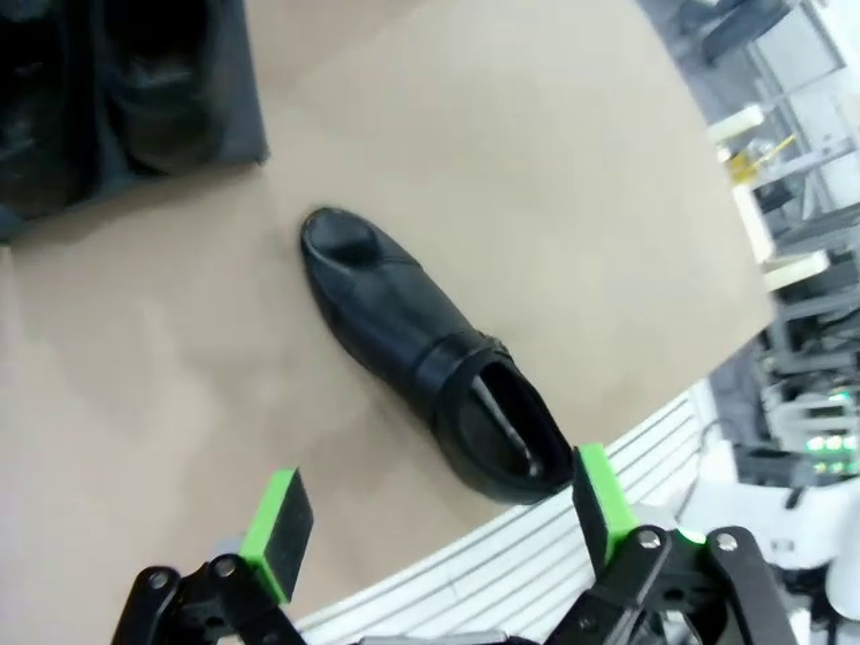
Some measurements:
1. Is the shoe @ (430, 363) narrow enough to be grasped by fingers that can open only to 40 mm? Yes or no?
No
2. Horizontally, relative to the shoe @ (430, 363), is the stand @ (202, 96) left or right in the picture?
Left
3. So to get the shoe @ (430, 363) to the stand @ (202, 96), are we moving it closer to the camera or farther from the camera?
Closer
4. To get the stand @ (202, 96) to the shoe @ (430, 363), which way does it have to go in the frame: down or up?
Down
